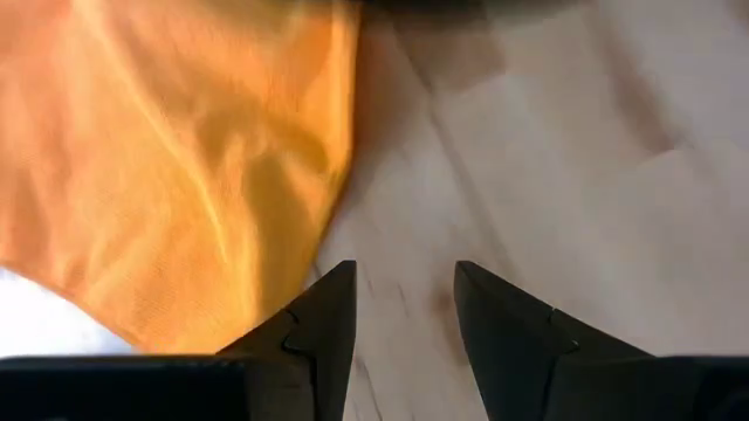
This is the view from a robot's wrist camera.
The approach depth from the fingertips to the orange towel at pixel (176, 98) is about 3.5 in.
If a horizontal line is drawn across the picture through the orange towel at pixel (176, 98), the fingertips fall below it.
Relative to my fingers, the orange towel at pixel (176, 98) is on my left.
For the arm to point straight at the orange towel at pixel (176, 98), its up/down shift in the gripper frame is 1.8 in up.
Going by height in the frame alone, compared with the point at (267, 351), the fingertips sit higher.
